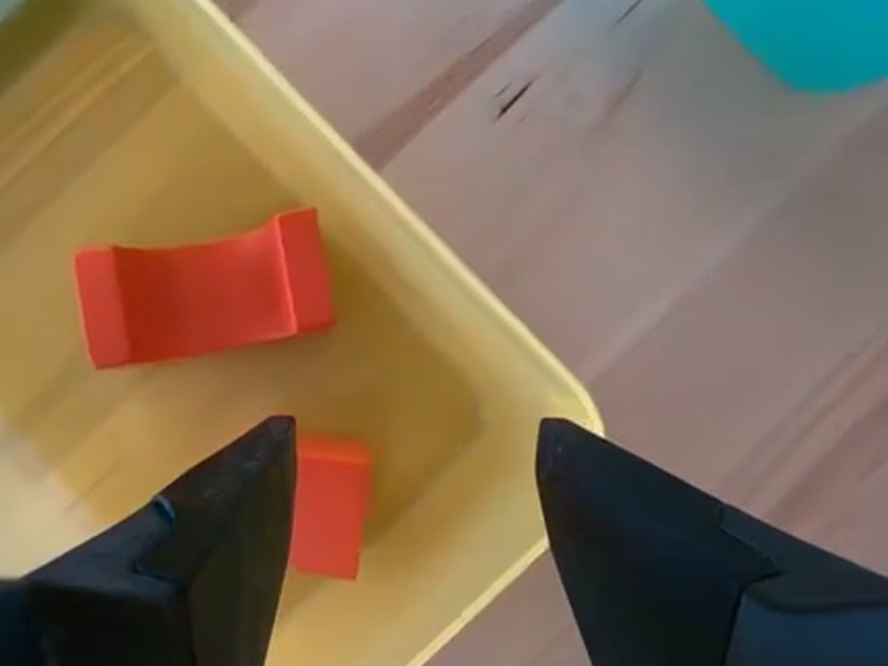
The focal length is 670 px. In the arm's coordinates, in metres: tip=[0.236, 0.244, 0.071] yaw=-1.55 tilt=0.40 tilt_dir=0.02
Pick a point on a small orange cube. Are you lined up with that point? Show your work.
Small orange cube: at (332, 495)
Going straight down, the gripper lands at: (403, 416)
Gap right in the picture ≈ -0.018 m
Gap up in the picture ≈ -0.017 m
Picture right, in the arm's axes = (cos(yaw), sin(yaw)) = (cos(-1.55), sin(-1.55)) = (0.021, -1.000)
Picture up, in the arm's axes = (-sin(yaw), cos(yaw)) = (1.000, 0.021)
Move = gap right × picture right + gap up × picture up = -0.018 × (0.021, -1.000) + (-0.017) × (1.000, 0.021) = (-0.017, 0.018) m
Goal = tip + move = (0.236, 0.244) + (-0.017, 0.018) = (0.219, 0.262) m
Distance to move = √((-0.017)² + 0.018²) = 0.025 m
Lined up (within 0.02 m)? 0.025 ≥ 0.02, so no
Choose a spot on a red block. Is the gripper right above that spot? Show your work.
Red block: at (199, 298)
Going straight down, the gripper lands at: (403, 416)
Gap right in the picture ≈ -0.052 m
Gap up in the picture ≈ 0.032 m
Picture right, in the arm's axes = (cos(yaw), sin(yaw)) = (cos(-1.55), sin(-1.55)) = (0.021, -1.000)
Picture up, in the arm's axes = (-sin(yaw), cos(yaw)) = (1.000, 0.021)
Move = gap right × picture right + gap up × picture up = -0.052 × (0.021, -1.000) + 0.032 × (1.000, 0.021) = (0.031, 0.053) m
Goal = tip + move = (0.236, 0.244) + (0.031, 0.053) = (0.267, 0.297) m
Distance to move = √(0.031² + 0.053²) = 0.061 m
Lined up (within 0.02 m)? 0.061 ≥ 0.02, so no
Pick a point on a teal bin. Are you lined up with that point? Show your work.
Teal bin: at (847, 19)
Going straight down, the gripper lands at: (403, 416)
Gap right in the picture ≈ 0.108 m
Gap up in the picture ≈ 0.098 m
Picture right, in the arm's axes = (cos(yaw), sin(yaw)) = (cos(-1.55), sin(-1.55)) = (0.021, -1.000)
Picture up, in the arm's axes = (-sin(yaw), cos(yaw)) = (1.000, 0.021)
Move = gap right × picture right + gap up × picture up = 0.108 × (0.021, -1.000) + 0.098 × (1.000, 0.021) = (0.100, -0.106) m
Goal = tip + move = (0.236, 0.244) + (0.100, -0.106) = (0.336, 0.138) m
Distance to move = √(0.100² + (-0.106)²) = 0.146 m
Lined up (within 0.02 m)? 0.146 ≥ 0.02, so no
